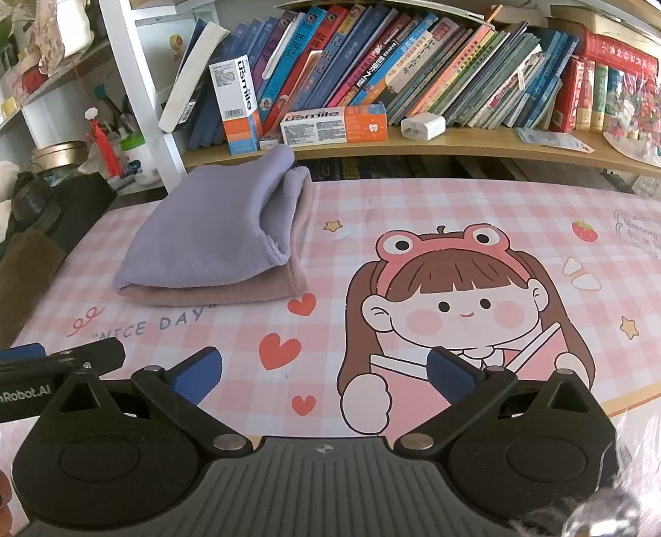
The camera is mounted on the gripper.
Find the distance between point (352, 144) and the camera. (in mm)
Roughly 409 mm.
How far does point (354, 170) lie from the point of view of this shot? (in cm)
Roughly 54.8 cm.
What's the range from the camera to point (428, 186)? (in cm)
Roughly 38.0 cm.
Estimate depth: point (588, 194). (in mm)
Roughly 338 mm.
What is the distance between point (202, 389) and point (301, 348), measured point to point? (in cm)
Roughly 14.2 cm.
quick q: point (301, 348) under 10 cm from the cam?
No.
